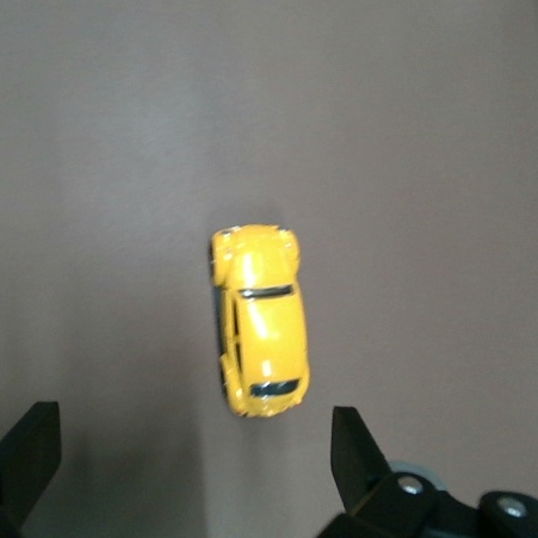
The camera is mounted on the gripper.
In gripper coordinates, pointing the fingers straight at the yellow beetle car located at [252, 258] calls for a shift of 2 cm to the right and 5 cm up.
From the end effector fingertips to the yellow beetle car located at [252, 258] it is 10 cm.
